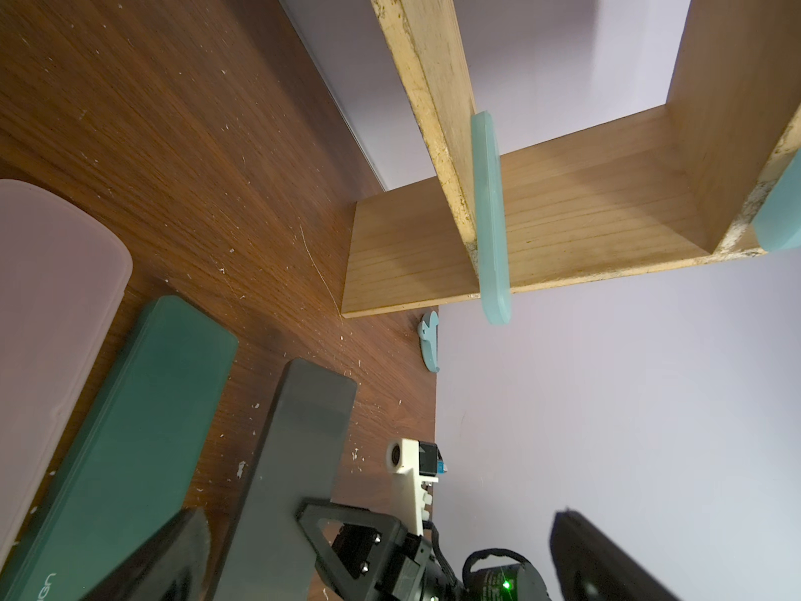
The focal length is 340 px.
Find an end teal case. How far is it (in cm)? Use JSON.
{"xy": [120, 485], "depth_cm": 20.3}
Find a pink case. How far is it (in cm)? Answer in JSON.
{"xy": [17, 284], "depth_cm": 17.8}
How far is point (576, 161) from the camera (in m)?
0.409
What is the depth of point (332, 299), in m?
0.476
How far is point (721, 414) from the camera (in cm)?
64.5
